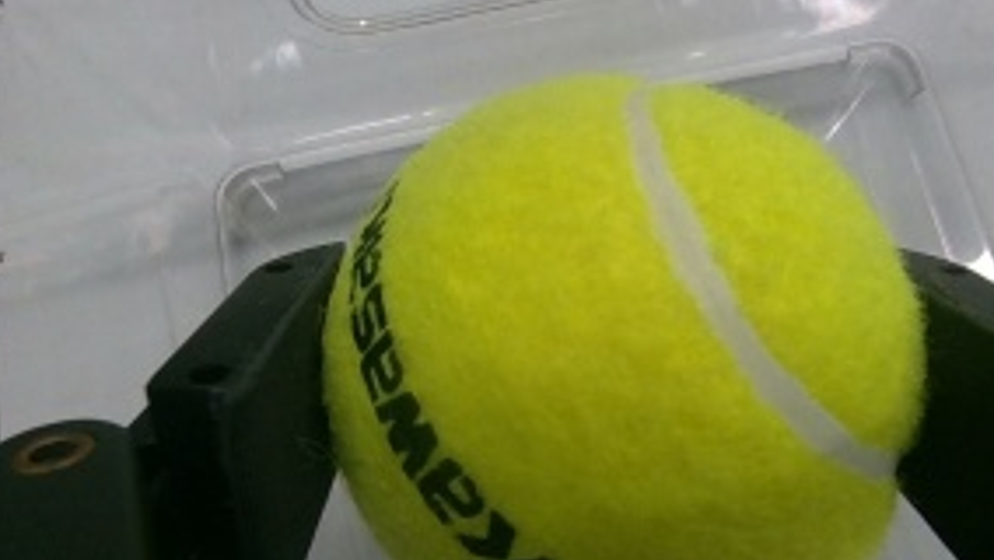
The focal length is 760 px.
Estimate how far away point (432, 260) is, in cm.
7.7
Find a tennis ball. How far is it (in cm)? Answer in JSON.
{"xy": [624, 320], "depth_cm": 6.9}
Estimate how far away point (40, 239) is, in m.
0.157
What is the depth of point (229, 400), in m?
0.073
